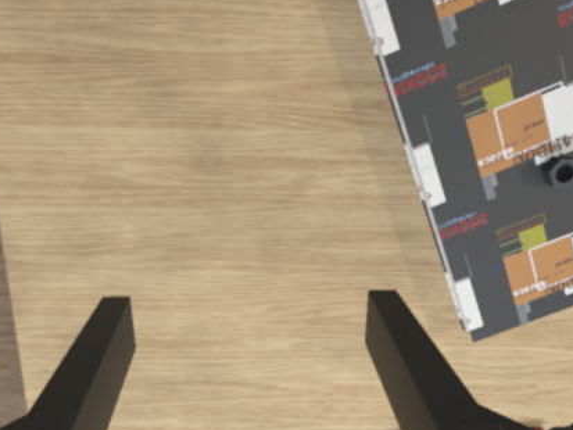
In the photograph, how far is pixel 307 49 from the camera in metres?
0.27

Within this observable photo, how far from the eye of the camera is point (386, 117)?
0.29m

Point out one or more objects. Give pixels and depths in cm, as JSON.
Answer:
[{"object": "book", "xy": [539, 86], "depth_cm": 27.7}, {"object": "nut", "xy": [568, 174], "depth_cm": 29.2}]

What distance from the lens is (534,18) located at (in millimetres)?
264

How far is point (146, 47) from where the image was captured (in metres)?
0.26

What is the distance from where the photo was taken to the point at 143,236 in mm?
294

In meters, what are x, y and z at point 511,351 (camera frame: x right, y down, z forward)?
(0.154, 0.095, 0.353)

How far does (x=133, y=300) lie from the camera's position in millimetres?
308

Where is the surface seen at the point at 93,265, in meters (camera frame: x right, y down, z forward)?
(-0.121, 0.032, 0.297)

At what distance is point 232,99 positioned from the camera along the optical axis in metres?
0.27

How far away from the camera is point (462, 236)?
0.30 metres
